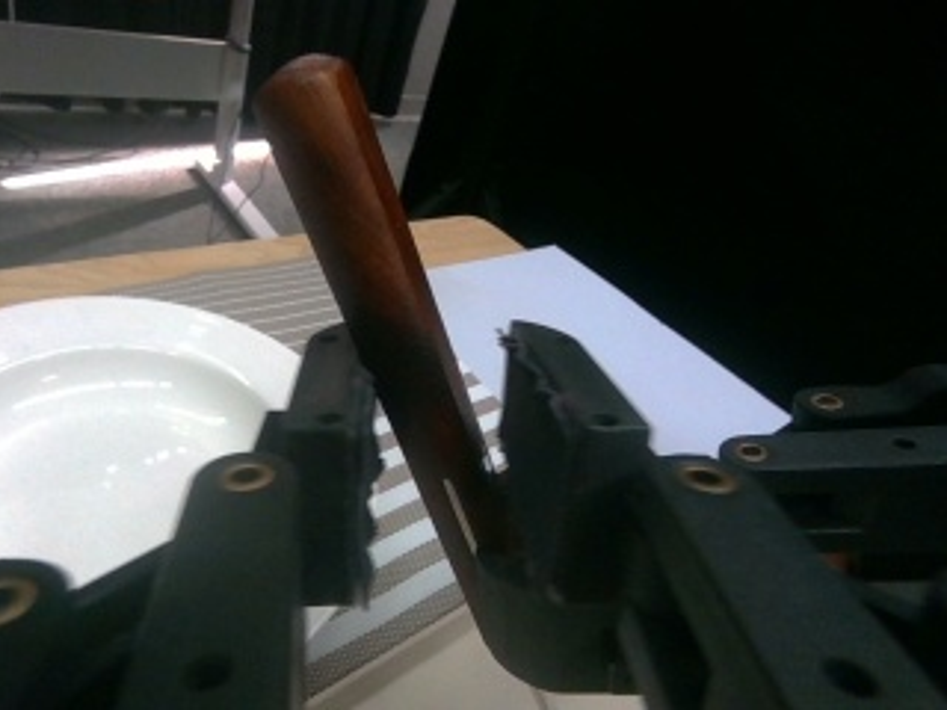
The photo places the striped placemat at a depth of 43.4 centimeters.
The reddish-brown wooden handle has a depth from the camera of 11.0 centimeters.
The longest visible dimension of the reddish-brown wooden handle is 8.9 centimeters.
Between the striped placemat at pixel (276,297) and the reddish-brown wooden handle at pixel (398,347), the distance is 33.4 centimeters.
